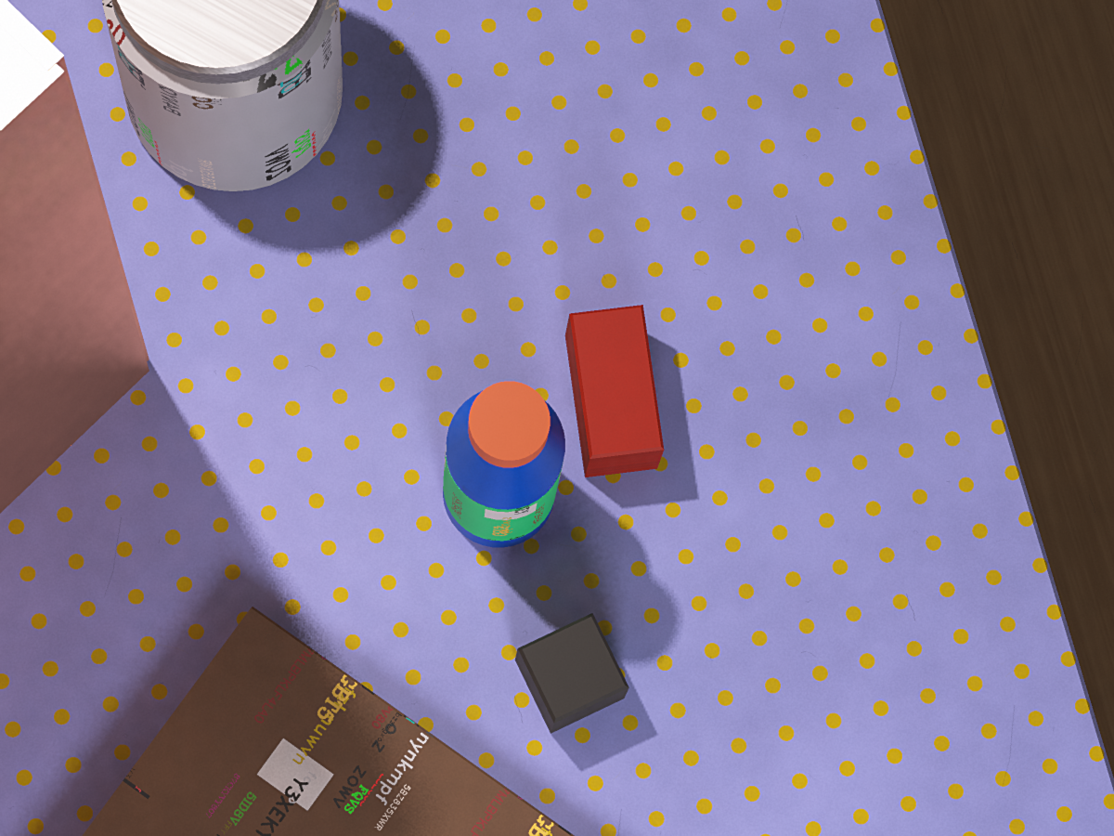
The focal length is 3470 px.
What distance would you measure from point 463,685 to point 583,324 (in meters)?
0.152

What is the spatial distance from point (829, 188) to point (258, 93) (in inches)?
10.40

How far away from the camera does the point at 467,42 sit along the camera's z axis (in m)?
1.447

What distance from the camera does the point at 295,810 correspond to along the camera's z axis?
4.455ft

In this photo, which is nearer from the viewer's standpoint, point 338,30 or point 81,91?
point 338,30

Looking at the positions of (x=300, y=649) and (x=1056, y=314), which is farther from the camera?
(x=1056, y=314)

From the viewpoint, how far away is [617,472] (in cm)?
140.5

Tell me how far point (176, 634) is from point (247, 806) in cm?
7.8

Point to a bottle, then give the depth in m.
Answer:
(502, 464), 1.281 m

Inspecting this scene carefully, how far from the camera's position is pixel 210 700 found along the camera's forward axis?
1.366m

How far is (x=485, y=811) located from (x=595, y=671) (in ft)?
0.230

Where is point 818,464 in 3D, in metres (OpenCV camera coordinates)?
(0.107, 0.019, 1.413)

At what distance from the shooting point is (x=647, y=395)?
1.377 m

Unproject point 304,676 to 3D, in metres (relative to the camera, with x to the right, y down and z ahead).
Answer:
(-0.100, 0.102, 1.370)

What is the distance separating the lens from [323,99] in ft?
4.506

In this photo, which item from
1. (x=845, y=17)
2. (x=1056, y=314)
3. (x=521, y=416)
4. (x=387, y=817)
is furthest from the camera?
(x=1056, y=314)

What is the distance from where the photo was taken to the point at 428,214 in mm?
1429

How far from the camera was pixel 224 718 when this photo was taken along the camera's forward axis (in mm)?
1365
